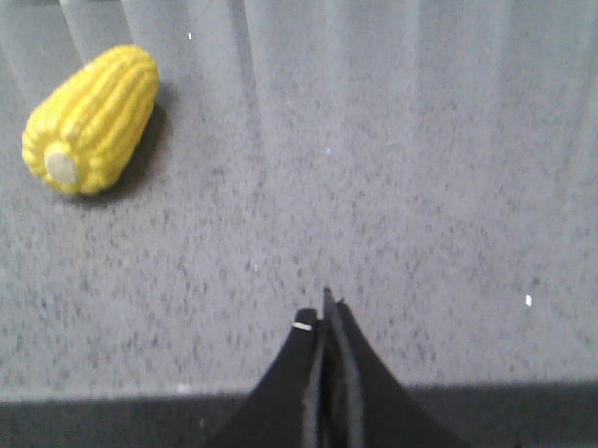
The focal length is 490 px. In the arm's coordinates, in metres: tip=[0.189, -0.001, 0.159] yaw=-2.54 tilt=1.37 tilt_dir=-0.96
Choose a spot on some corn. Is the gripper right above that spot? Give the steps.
Corn: at (81, 136)
Going straight down, the gripper lands: below the image
Gap right in the image ≈ -0.119 m
Gap up in the image ≈ 0.148 m
Image right, in the arm's axes = (cos(yaw), sin(yaw)) = (cos(-2.54), sin(-2.54)) = (-0.824, -0.566)
Image up, in the arm's axes = (-sin(yaw), cos(yaw)) = (0.566, -0.824)
Move = gap right * image right + gap up * image up = -0.119 * (-0.824, -0.566) + 0.148 * (0.566, -0.824) = (0.182, -0.055) m
Target = tip + move = (0.189, -0.001) + (0.182, -0.055) = (0.371, -0.056) m
Distance to move = sqrt(0.182^2 + (-0.055)^2) = 0.190 m
Lined up (within 0.02 m)? 0.190 >= 0.02, so no
